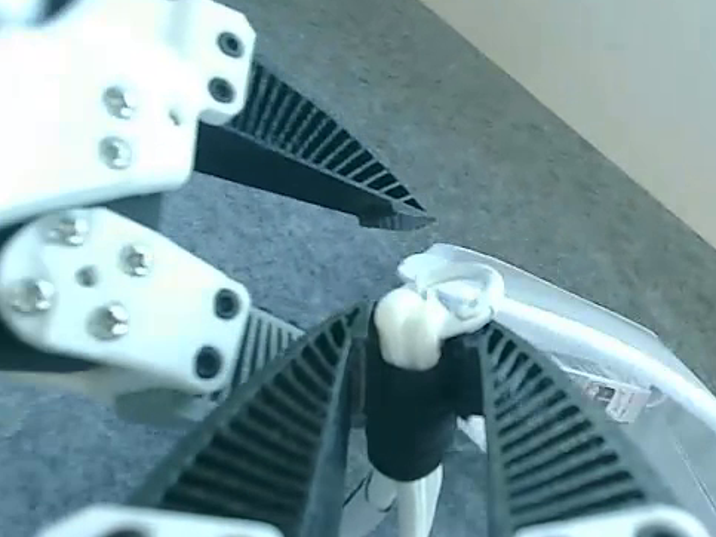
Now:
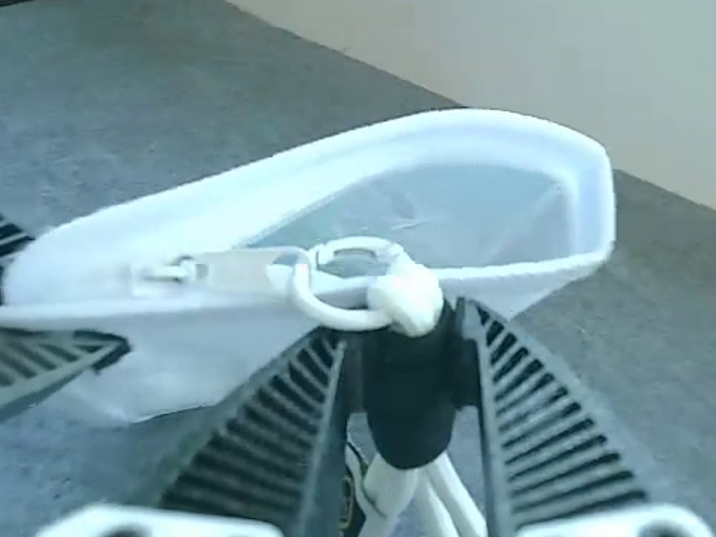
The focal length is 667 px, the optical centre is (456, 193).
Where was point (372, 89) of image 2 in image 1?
[455, 55]
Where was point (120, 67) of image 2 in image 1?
out of view
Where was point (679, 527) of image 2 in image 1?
on the gripper
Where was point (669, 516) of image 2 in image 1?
on the gripper
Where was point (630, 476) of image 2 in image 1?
on the gripper
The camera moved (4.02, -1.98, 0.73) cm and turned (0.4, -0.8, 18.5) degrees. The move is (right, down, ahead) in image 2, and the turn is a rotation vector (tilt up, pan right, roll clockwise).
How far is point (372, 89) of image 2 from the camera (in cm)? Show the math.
In image 1: (455, 55)
Lens distortion: small
With the camera's turn undone = (455, 55) rotated by (-0.4, 0.8, -18.5) degrees = (421, 66)
Parallax in x = 421 - 372 = 49 px
Pixels from centre = 421 - 456 = -35 px
Depth = (focal length · move right - pixels from centre · move ahead) / parallax = (667 · 4.02 - (-35) · 0.73) / 49 = (2681.34 - (-25.55)) / 49 = 2706.89 / 49 = 55.2 cm
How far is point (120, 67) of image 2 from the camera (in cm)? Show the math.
In image 1: out of view, so can't triangulate
Depth ≈ 52.5 cm
